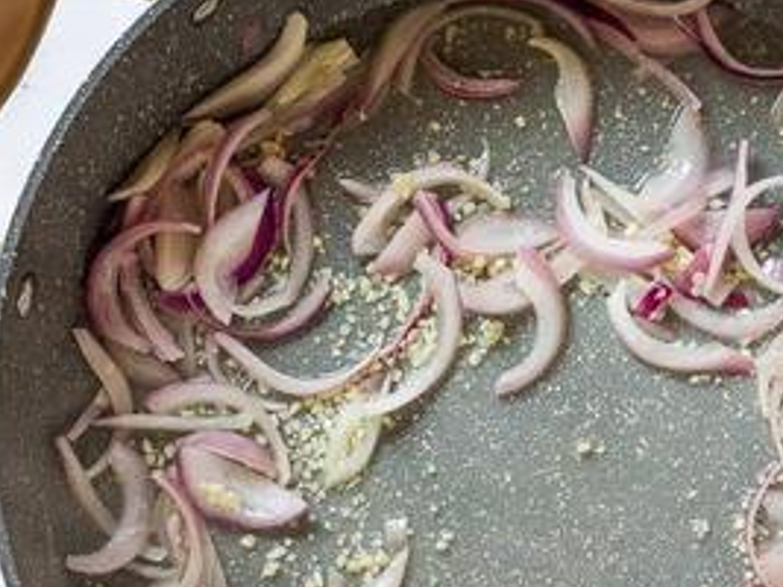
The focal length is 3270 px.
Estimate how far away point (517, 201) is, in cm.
85.2
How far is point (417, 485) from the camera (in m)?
0.84
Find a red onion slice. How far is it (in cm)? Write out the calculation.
Location: (403, 195)
Opposite edges: (356, 227), (479, 177)
Size in pixels = √((479 - 356)² + (227 - 177)²) = 133 px
True size ≈ 3.4 cm
Depth = focal length · true size / size in pixels = 3270 · 3.4 / 133 = 83.6 cm
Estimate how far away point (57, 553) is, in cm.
83.2
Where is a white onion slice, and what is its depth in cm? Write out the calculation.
Location: (543, 327)
Opposite edges: (523, 388), (543, 259)
Size in pixels = √((543 - 523)² + (388 - 259)²) = 131 px
True size ≈ 3.4 cm
Depth = focal length · true size / size in pixels = 3270 · 3.4 / 131 = 84.9 cm
